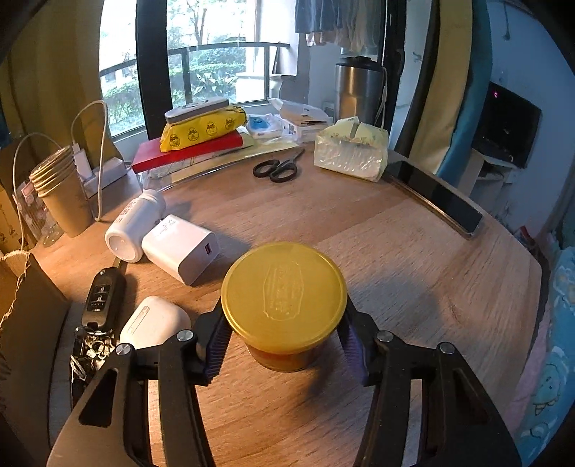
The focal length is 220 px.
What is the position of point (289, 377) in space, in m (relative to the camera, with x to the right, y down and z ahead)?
(0.003, 0.088, 0.117)

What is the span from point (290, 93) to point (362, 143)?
1955mm

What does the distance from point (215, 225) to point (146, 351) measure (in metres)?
0.161

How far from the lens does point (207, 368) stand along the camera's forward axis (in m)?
0.067

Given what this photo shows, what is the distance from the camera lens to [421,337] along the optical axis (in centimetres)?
12.9

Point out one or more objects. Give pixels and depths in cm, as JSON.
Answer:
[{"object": "white charger", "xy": [179, 247], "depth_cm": 15.9}, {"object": "tissue pack", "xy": [352, 151], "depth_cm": 26.2}, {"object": "yellow lid", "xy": [283, 283], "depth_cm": 9.7}, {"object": "white bottle", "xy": [132, 226], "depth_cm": 16.4}]

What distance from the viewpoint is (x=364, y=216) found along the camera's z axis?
227 mm

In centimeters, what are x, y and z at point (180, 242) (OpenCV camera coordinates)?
(-8.2, 0.6, 16.3)

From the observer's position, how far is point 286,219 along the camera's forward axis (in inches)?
8.80

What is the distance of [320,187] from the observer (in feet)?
0.873

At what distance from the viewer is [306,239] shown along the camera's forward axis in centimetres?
20.3

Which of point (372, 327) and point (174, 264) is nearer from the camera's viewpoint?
point (372, 327)

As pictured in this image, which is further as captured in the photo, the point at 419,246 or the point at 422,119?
the point at 422,119

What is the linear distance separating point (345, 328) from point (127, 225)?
0.187 m

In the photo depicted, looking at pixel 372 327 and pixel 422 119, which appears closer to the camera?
pixel 372 327

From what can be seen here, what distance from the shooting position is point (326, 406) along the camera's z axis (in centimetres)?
10.2

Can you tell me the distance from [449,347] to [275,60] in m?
2.425

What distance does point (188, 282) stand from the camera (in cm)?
16.2
